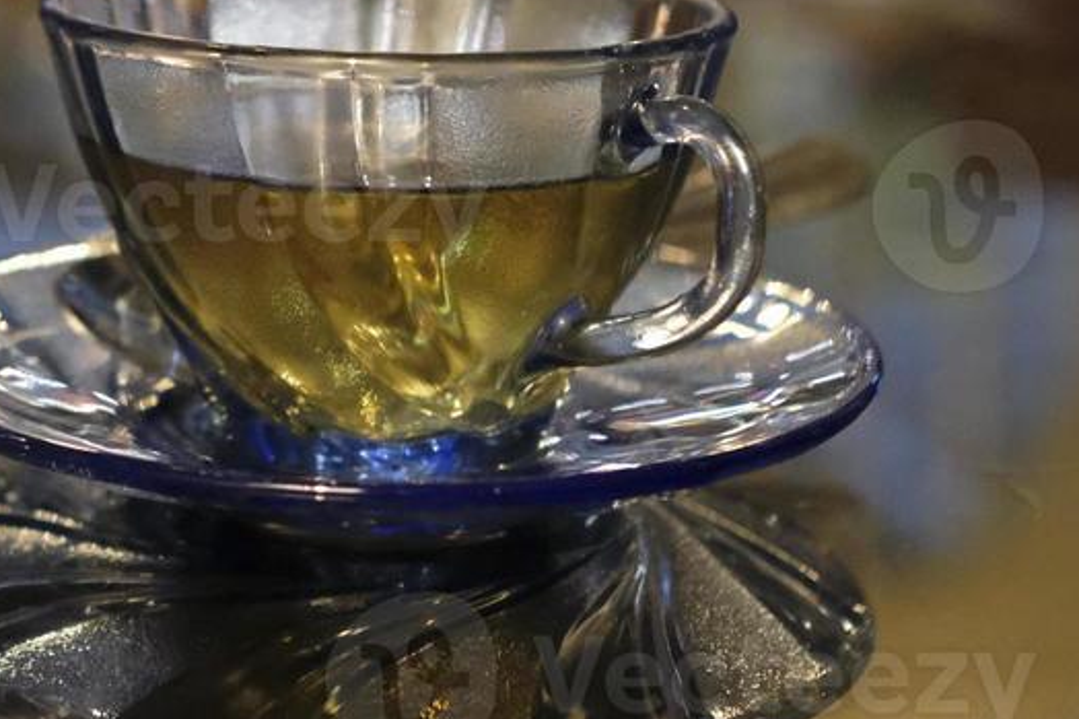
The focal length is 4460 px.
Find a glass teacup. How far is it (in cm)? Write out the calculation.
Location: (402, 178)
Edge pixels: (81, 134), (760, 227)
Apparent span = √((760 - 81)² + (227 - 134)²) = 685 px
Real span ≈ 9.2 cm
Distance = focal length · real span / apparent span = 4460 · 9.2 / 685 = 59.9 cm
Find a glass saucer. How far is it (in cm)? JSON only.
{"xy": [182, 443], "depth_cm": 60.5}
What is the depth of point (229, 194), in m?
0.600
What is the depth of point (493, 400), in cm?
60.7
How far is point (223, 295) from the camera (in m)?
0.606
